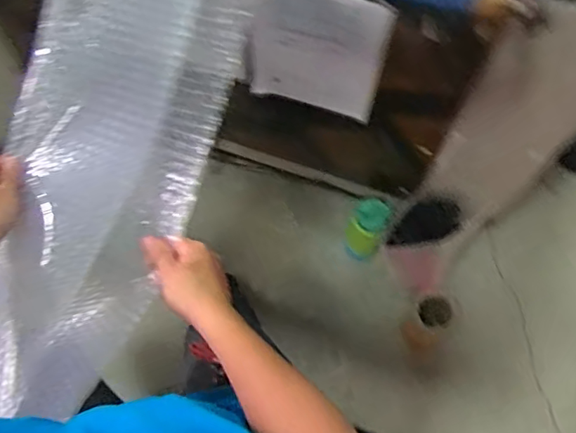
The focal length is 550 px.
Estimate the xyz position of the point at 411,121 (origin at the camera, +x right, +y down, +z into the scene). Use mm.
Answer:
(226, -173, 1013)

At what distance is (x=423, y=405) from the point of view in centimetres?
123.8

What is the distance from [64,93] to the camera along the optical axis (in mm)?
617

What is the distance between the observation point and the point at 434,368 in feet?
4.096

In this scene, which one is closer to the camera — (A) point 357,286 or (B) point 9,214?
(B) point 9,214

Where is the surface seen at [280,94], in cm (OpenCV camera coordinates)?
(-1.3, -22.2, 101.0)

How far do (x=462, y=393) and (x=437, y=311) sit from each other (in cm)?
21.5

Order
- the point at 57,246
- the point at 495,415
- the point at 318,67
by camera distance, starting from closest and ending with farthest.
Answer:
the point at 57,246
the point at 318,67
the point at 495,415

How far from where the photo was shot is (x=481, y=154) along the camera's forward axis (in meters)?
0.978

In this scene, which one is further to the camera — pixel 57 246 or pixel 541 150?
pixel 541 150

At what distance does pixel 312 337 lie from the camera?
130.6 cm

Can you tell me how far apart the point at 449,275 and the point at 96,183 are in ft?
2.987

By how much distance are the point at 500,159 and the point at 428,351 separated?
50.2cm

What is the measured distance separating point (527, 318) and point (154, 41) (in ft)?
3.555

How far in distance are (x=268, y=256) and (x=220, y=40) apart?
81.1 centimetres

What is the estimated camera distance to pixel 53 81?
61.8cm

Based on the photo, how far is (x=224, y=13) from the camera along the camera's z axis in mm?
580

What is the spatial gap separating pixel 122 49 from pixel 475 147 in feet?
2.076

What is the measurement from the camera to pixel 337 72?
89.3 centimetres

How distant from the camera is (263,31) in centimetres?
86.9

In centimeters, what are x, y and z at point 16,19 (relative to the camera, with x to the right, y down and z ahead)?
(-66.7, -48.4, 136.4)

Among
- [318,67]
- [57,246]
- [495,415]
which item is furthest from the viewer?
[495,415]

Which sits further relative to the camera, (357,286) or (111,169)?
(357,286)
